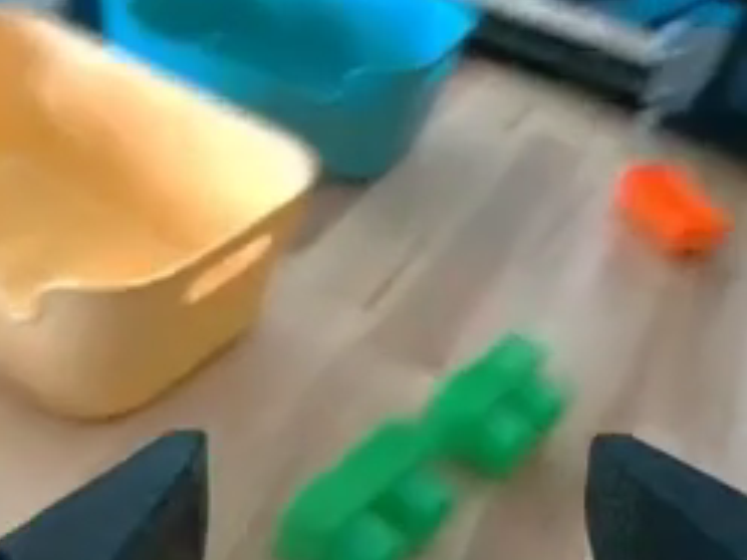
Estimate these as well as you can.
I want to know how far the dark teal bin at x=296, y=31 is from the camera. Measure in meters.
0.662 m

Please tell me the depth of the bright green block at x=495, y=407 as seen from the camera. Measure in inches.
15.4 in

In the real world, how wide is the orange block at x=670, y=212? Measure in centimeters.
6.9 cm

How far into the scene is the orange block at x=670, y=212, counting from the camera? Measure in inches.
22.7 in

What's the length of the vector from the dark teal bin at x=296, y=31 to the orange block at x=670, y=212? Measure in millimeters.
273 mm

